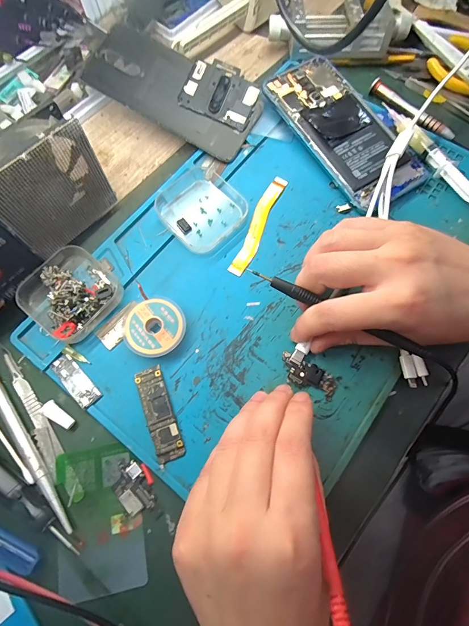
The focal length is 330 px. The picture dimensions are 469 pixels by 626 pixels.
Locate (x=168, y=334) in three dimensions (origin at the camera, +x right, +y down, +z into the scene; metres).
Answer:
(-0.049, 0.016, 0.240)

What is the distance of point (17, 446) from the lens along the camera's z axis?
0.728 ft

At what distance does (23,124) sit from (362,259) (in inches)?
9.04

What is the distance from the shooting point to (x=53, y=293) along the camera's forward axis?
0.778 feet

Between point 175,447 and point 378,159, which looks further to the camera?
point 378,159

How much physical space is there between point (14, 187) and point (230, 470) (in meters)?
0.22

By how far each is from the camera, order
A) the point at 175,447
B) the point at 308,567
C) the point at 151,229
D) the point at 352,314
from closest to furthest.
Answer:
the point at 308,567, the point at 352,314, the point at 175,447, the point at 151,229

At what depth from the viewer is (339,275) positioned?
0.20 metres

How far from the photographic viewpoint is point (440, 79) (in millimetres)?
326

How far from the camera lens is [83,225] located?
0.896ft

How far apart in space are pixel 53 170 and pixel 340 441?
272mm

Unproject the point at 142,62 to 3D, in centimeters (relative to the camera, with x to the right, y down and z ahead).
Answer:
(-8.6, -23.4, 30.6)

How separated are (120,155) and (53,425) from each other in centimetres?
24.5

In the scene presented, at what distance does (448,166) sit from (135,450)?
1.110 ft

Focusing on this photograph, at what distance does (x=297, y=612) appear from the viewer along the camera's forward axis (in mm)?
146

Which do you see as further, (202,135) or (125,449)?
(202,135)

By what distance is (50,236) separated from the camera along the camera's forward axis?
0.823 feet

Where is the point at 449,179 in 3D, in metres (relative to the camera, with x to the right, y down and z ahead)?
(0.186, -0.115, 0.283)

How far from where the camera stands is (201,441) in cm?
22.7

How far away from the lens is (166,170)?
303 mm

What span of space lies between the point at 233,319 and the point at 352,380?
99 mm

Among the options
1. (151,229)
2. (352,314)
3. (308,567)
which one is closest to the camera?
(308,567)

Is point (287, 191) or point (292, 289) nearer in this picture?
point (292, 289)
